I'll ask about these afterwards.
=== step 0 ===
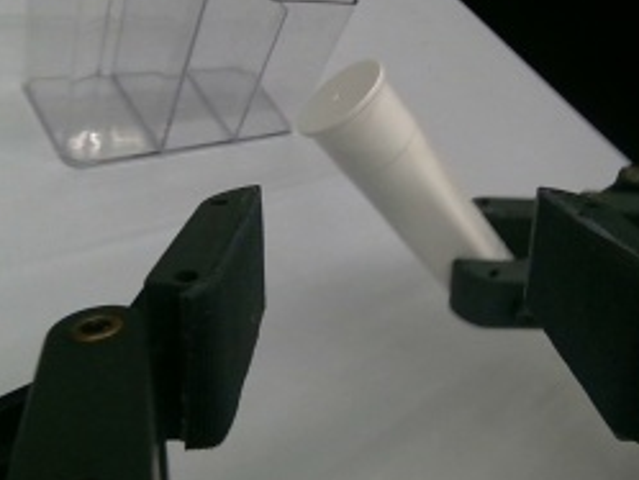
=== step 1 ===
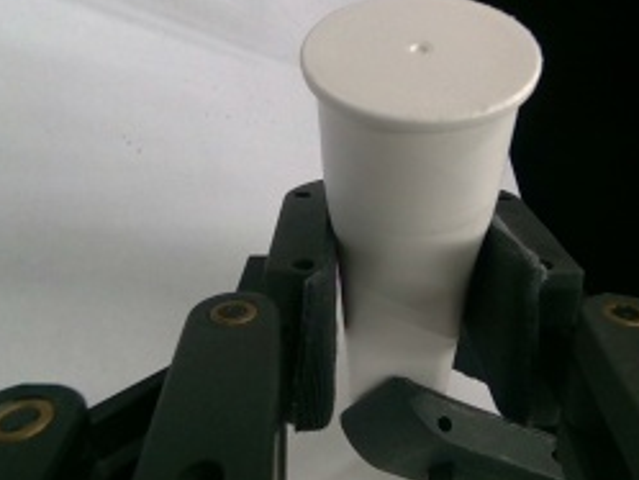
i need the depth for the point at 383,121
6.7 cm.
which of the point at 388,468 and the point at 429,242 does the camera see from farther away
The point at 388,468.
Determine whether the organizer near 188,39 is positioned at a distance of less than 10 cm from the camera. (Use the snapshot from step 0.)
No.
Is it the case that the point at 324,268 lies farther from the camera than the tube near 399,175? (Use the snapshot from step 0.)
Yes.
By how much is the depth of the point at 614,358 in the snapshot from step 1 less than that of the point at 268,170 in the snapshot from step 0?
23.4 cm.
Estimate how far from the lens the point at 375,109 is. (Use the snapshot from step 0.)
13.5 cm.
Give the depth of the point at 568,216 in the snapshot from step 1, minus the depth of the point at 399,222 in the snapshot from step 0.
43.2 cm.
